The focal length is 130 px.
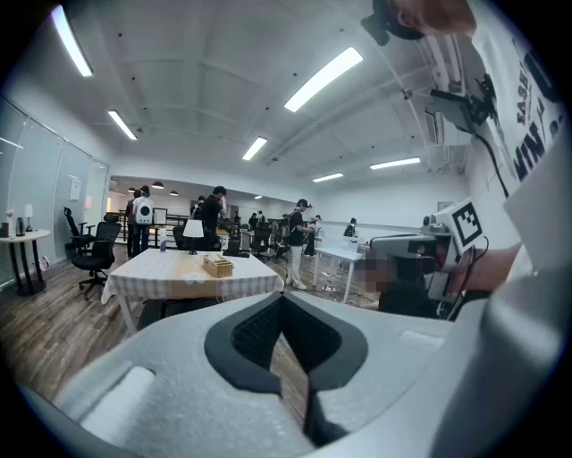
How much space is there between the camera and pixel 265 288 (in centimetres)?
102.0

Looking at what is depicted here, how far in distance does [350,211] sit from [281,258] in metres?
3.040

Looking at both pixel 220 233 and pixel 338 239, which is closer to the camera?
pixel 338 239

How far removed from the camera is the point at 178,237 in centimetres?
143.4

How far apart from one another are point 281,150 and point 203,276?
419.2 centimetres

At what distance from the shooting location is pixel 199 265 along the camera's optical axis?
101.7cm

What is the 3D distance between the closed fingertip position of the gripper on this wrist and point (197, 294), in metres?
0.944

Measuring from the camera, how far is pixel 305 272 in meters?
3.264

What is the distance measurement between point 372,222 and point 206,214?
462.9 centimetres

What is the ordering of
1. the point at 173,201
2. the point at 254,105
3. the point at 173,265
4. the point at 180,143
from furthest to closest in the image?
1. the point at 173,201
2. the point at 180,143
3. the point at 254,105
4. the point at 173,265

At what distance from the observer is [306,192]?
19.265ft

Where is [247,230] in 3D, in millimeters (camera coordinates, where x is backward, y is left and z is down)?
(-4876, 1314, 107)

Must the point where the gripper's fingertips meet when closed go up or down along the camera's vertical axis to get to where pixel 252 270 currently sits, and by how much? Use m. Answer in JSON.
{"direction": "down", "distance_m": 0.310}

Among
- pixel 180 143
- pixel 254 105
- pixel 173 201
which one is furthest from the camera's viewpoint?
pixel 173 201

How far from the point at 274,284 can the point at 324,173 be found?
4.760 m

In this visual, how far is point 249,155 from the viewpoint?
310.0cm

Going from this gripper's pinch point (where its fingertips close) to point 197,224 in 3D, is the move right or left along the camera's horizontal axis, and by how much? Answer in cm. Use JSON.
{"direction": "left", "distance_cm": 90.2}

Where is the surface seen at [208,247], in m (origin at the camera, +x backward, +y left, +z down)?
(-1.625, 0.965, 0.260)

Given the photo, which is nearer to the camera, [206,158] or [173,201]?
[206,158]

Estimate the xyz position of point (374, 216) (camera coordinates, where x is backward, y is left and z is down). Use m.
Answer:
(-3.905, -3.003, -0.344)

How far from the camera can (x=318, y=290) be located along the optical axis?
7.785 feet

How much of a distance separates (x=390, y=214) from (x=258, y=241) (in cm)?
403.8

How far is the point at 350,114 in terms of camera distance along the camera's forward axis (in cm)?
204.5

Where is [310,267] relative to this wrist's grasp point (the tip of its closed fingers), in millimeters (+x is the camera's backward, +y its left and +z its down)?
(-3613, -783, 1077)

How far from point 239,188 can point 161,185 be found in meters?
3.193

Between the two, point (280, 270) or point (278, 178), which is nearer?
point (280, 270)

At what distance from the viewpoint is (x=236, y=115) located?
2675 millimetres
